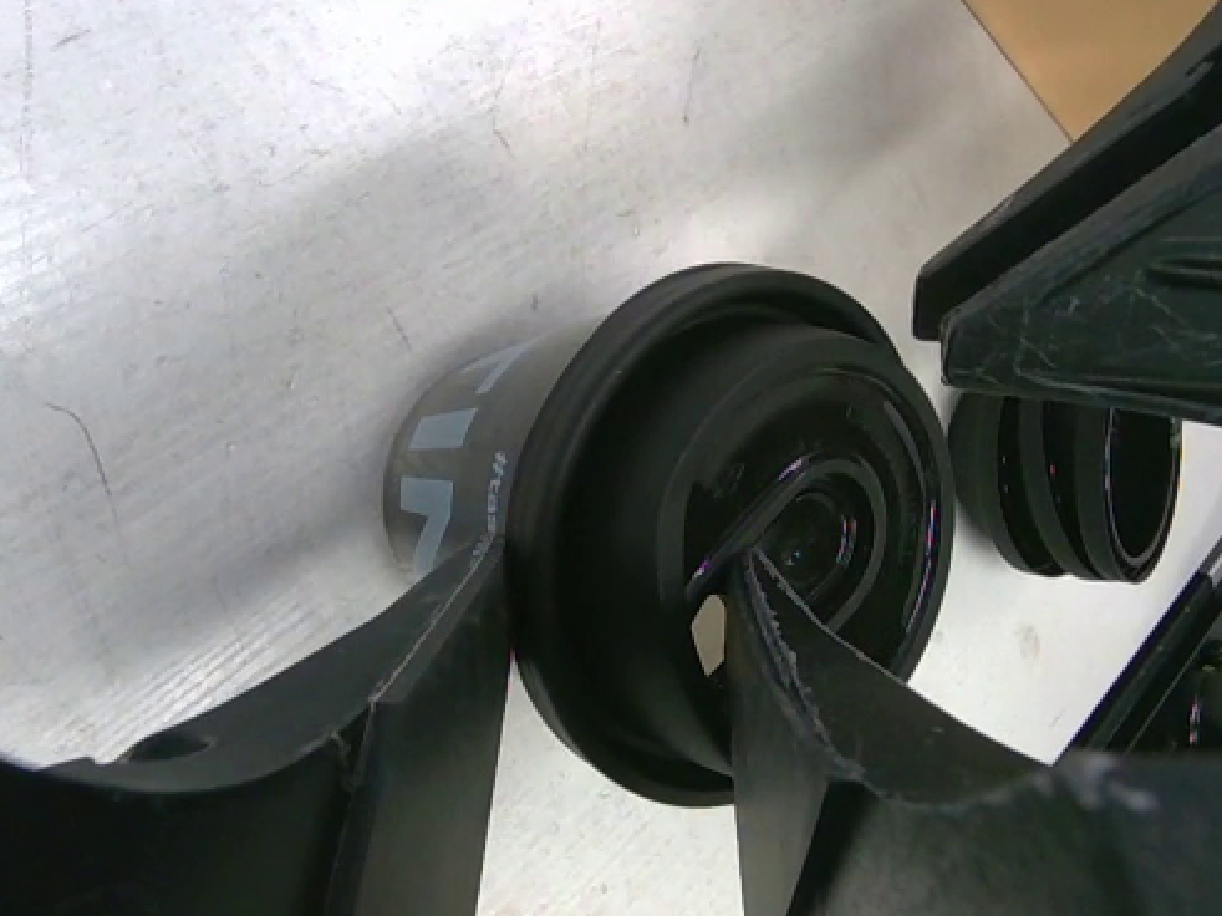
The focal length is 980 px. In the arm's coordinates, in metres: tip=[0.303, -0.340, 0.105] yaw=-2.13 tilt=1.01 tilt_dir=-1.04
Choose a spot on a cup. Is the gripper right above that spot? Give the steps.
Cup: at (603, 469)
Spot straight below the gripper: (613, 567)
Error right in the picture ≈ -0.009 m
Error up in the picture ≈ 0.016 m
Picture right, in the arm's axes = (cos(yaw), sin(yaw)) = (cos(-2.13), sin(-2.13)) = (-0.531, -0.848)
Picture up, in the arm's axes = (-sin(yaw), cos(yaw)) = (0.848, -0.531)
Move = error right × picture right + error up × picture up = -0.009 × (-0.531, -0.848) + 0.016 × (0.848, -0.531) = (0.018, -0.001) m
Target = tip + move = (0.303, -0.340) + (0.018, -0.001) = (0.321, -0.341) m
Distance to move = √(0.018² + (-0.001)²) = 0.018 m
Lined up (within 0.02 m)? 0.018 < 0.02, so yes
